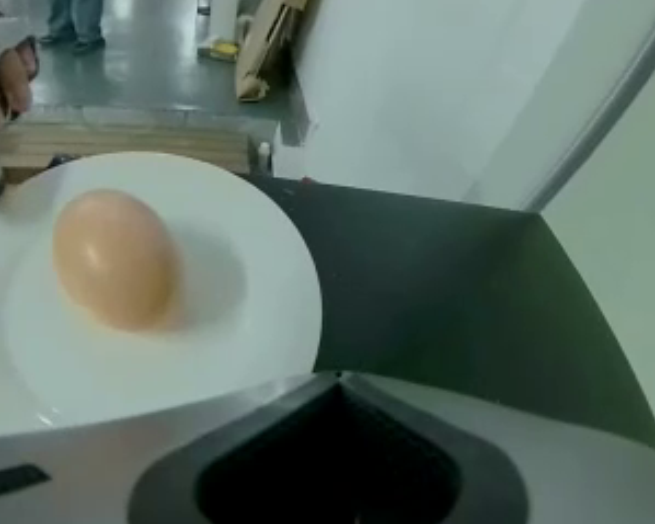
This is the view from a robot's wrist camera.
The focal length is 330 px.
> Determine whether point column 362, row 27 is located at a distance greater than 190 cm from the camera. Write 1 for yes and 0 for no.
0
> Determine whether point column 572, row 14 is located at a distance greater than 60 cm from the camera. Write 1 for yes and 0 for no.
0
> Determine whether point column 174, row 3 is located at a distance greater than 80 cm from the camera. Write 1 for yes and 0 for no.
1
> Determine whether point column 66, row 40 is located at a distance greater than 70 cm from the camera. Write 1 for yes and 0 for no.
1
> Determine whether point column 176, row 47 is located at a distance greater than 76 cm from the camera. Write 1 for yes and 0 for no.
1
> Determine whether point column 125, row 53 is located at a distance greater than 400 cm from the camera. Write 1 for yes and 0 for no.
0
